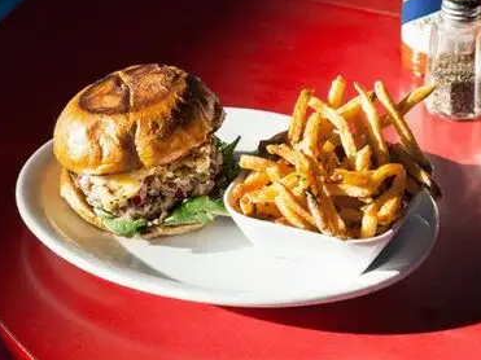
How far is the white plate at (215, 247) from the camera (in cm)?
116.4
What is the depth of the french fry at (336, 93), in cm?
121.1
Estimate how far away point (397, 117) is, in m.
1.191
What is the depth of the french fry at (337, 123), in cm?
116.5
